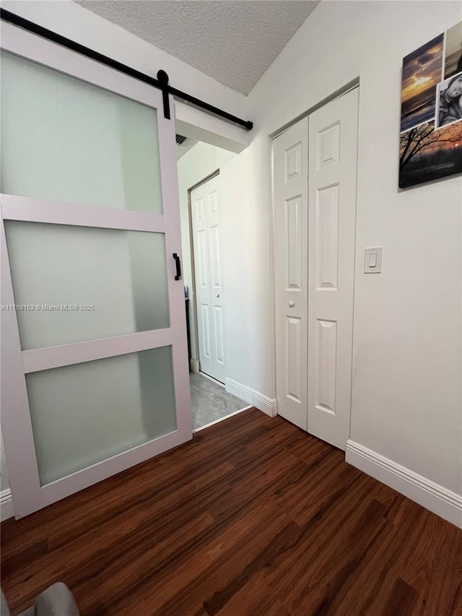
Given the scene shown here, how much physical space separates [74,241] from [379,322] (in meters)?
1.67

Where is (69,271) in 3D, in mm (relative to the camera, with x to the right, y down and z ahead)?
(-857, -196, 1289)

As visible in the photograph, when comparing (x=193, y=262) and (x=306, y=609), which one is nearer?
(x=306, y=609)

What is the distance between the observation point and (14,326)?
1134mm

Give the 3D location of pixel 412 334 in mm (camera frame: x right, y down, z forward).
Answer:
(867, 128, 1159)

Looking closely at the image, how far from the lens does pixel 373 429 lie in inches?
52.7

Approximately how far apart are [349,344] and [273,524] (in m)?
0.98

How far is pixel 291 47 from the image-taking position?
155 cm

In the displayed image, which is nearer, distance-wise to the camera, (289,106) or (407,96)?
(407,96)

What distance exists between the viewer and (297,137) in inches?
62.2

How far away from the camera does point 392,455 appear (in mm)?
1268

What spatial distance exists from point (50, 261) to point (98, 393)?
767 millimetres

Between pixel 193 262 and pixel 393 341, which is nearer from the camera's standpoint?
pixel 393 341

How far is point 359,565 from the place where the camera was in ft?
3.10

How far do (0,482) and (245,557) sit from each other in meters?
1.20

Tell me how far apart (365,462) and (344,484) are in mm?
180

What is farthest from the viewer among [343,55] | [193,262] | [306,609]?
[193,262]

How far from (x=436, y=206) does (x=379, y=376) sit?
847 millimetres

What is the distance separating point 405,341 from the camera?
1187mm

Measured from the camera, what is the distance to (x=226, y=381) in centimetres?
248

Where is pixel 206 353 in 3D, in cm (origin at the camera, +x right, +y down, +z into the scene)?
(-29, 54, 288)

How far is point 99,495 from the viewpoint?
131 cm

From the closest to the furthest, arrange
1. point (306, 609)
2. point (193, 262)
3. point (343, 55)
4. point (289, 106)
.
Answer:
point (306, 609)
point (343, 55)
point (289, 106)
point (193, 262)
